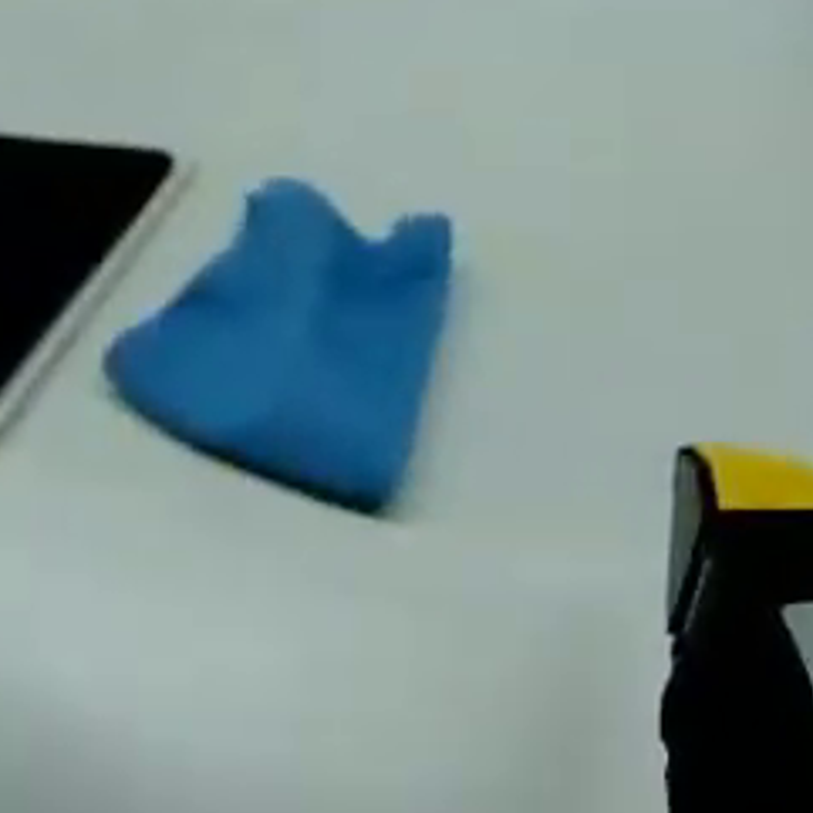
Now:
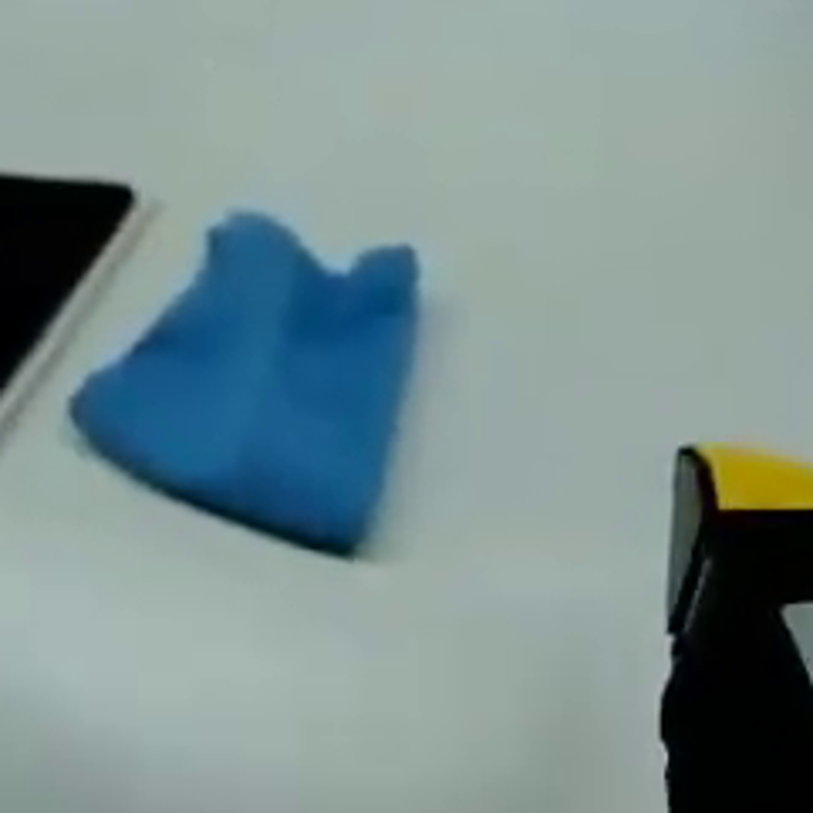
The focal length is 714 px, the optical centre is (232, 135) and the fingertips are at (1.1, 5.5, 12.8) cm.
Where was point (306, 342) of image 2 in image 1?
[342, 303]
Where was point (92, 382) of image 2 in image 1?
[128, 337]
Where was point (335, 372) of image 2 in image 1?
[370, 333]
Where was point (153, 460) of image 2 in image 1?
[184, 415]
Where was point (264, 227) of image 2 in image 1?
[302, 194]
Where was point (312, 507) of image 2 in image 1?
[342, 464]
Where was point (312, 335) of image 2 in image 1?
[348, 297]
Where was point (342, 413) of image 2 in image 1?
[375, 373]
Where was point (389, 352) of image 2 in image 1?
[423, 315]
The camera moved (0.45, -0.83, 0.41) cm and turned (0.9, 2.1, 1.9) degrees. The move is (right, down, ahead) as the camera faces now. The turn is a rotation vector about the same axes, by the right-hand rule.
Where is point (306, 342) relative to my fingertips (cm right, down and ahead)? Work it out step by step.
Match in image 1: (342, 303)
Lens distortion: too large to triangulate
Estimated depth ≈ 20.8 cm
Right of the camera ≈ 2.2 cm
Down from the camera ≈ 6.3 cm
Offset = (right, down, depth) − fingertips = (2.2, 6.3, 20.8) − (1.1, 5.5, 12.8) = (1.1, 0.8, 8.0) cm
Is that point where the fingertips would close? no
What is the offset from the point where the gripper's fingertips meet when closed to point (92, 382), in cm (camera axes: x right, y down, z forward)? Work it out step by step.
Match in image 1: (128, 337)
Lens distortion: too large to triangulate
Estimated depth ≈ 20.0 cm
Right of the camera ≈ -4.2 cm
Down from the camera ≈ 7.4 cm
Offset = (right, down, depth) − fingertips = (-4.2, 7.4, 20.0) − (1.1, 5.5, 12.8) = (-5.3, 1.9, 7.2) cm
Is that point where the fingertips would close? no
